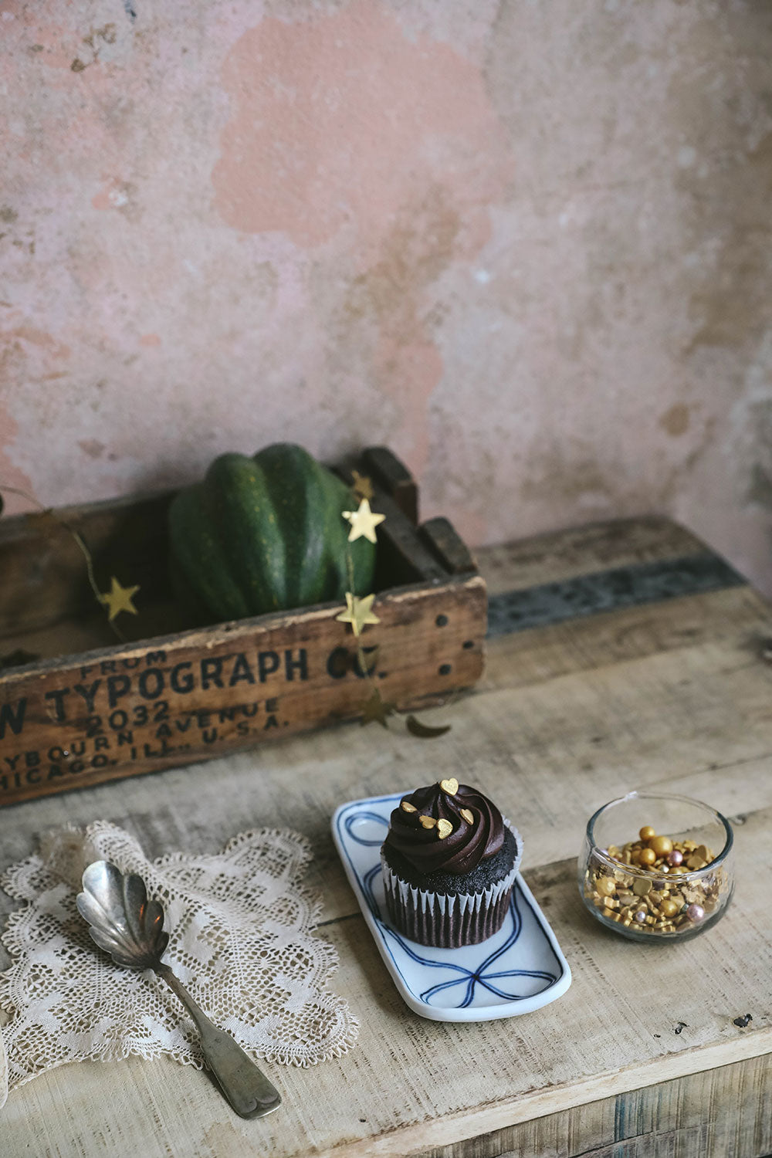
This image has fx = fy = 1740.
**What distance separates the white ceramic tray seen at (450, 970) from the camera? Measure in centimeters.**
84

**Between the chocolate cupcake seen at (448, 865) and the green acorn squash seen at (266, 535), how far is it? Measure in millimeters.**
238

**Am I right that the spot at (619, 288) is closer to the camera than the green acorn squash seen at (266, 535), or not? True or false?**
False

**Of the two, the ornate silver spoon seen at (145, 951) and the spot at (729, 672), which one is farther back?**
spot at (729, 672)

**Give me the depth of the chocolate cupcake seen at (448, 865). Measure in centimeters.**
83

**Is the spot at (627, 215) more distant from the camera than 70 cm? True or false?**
True

